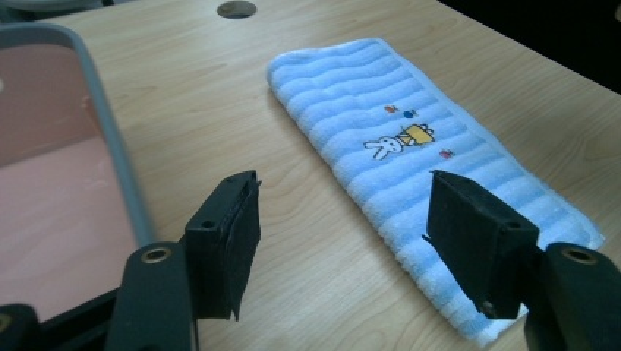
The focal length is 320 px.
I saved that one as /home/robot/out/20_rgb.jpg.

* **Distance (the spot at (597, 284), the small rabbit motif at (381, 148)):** 181 mm
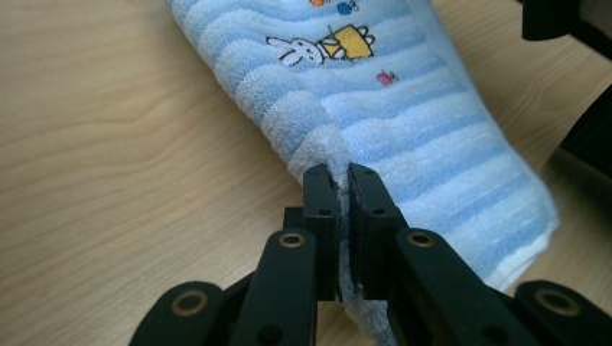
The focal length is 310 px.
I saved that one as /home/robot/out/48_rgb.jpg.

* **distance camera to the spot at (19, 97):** 149 mm
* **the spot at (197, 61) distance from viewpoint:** 182 mm
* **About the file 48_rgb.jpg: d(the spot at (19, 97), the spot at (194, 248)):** 116 mm
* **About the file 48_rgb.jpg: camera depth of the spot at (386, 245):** 77 mm
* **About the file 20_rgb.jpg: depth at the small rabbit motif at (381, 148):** 233 mm
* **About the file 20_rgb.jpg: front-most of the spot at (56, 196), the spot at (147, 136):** the spot at (56, 196)
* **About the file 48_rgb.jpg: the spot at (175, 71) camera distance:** 175 mm
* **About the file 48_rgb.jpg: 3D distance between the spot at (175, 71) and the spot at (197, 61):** 14 mm
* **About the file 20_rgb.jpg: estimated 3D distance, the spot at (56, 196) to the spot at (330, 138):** 192 mm
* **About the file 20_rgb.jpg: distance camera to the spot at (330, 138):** 233 mm
